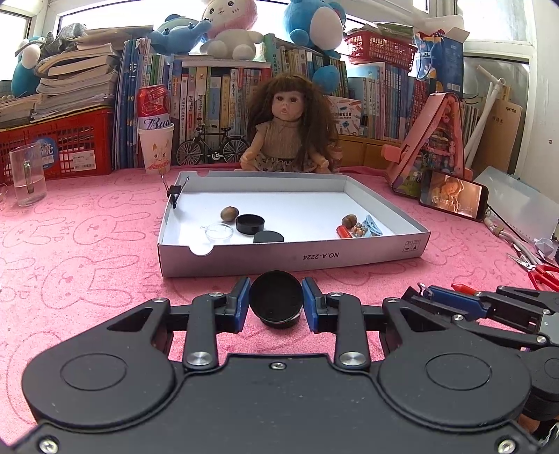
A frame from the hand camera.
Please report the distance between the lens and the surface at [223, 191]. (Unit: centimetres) 42.7 centimetres
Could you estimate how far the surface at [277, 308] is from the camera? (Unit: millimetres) 153 millimetres
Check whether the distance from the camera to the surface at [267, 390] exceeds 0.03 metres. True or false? True
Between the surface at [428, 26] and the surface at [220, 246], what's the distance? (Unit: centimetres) 107.6 centimetres
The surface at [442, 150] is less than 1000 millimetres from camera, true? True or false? True
